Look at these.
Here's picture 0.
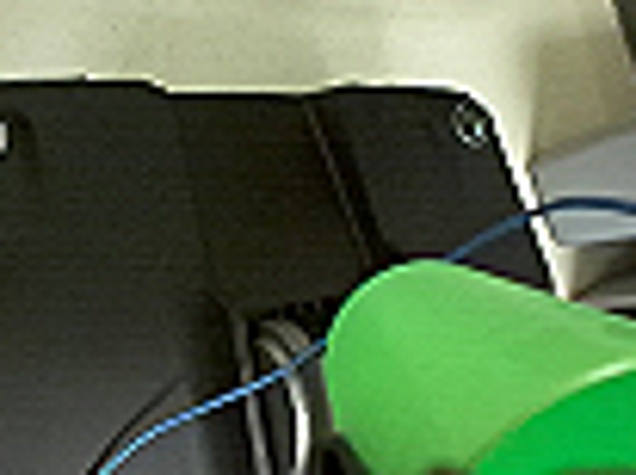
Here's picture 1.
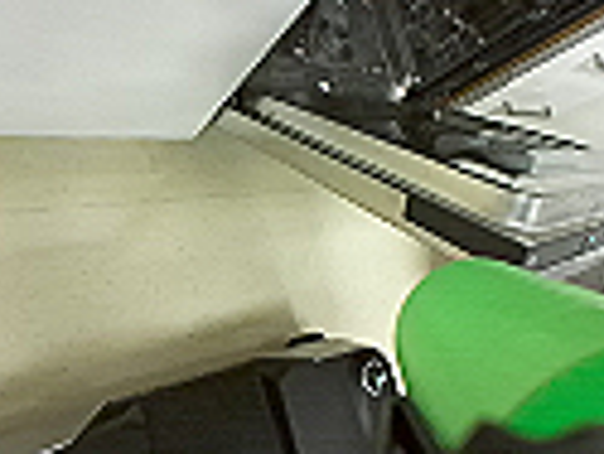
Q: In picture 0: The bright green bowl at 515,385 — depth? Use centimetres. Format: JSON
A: {"result_cm": 14.5}
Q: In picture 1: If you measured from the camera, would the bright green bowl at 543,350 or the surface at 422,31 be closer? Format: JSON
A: {"result": "bright green bowl at 543,350"}
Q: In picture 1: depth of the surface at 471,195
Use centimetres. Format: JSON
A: {"result_cm": 42.0}
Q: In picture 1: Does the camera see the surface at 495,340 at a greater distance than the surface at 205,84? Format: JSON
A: {"result": false}
